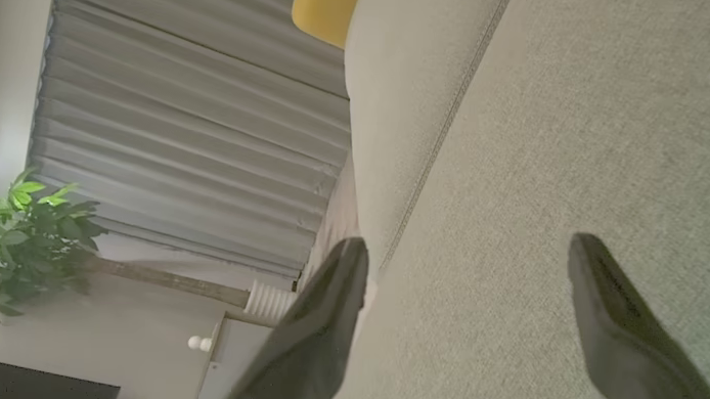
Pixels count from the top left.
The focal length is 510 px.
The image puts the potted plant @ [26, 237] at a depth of 3.24 m.
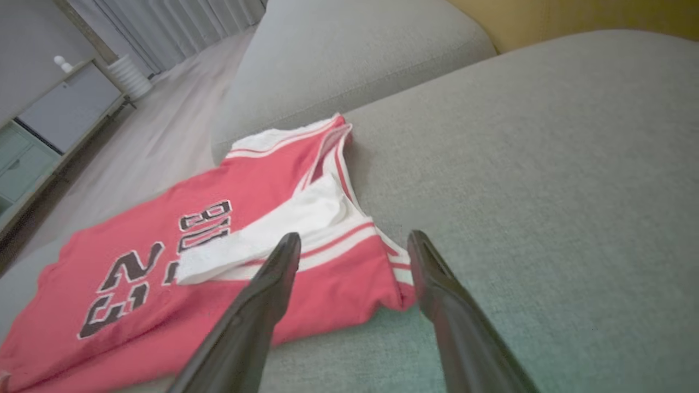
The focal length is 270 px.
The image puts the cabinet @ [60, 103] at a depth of 1.82 m.
